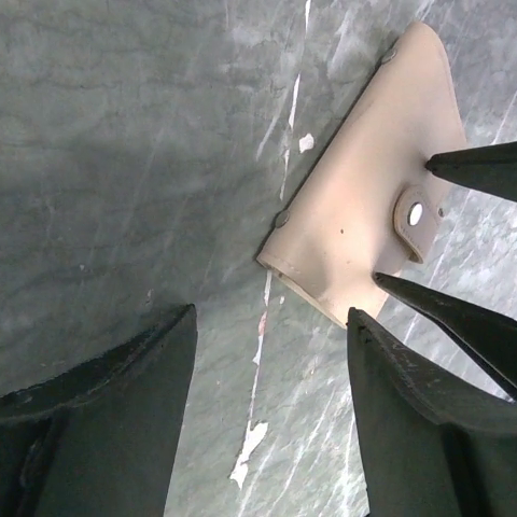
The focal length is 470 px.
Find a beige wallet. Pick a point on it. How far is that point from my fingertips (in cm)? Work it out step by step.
Where the fingertips would meet: at (269, 316), depth ≈ 14.9 cm
Beige wallet: at (358, 225), depth ≈ 17.6 cm
Ahead = object depth - fingertip depth = 17.6 - 14.9 = 2.7 cm
Right of the fingertips ≈ 3.2 cm
Down from the fingertips ≈ -3.1 cm
Distance = √(ahead² + right² + down²) = √(2.7² + 3.2² + (-3.1)²) = 5.2 cm
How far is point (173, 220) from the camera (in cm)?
13.7
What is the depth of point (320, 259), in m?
0.17
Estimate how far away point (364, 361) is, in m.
0.11
